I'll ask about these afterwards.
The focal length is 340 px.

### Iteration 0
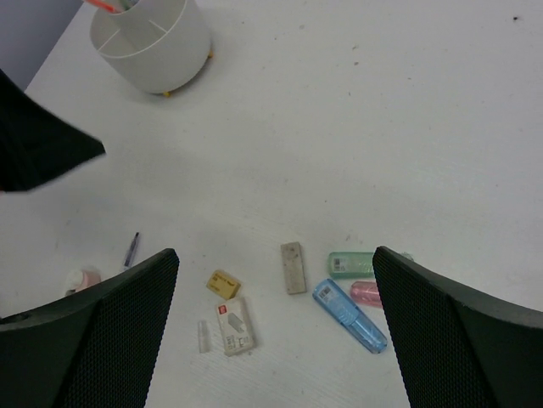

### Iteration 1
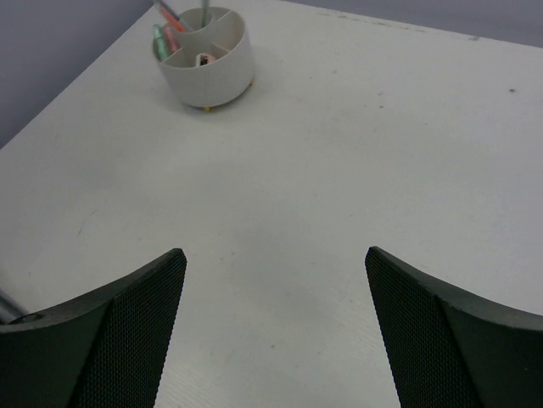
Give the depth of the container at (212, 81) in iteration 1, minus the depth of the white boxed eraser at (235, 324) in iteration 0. 0.139 metres
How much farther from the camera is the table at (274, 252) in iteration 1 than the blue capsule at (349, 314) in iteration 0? 0.090 metres
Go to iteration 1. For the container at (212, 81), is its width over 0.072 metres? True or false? true
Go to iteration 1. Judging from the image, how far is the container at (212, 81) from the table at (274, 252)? ~0.268 metres
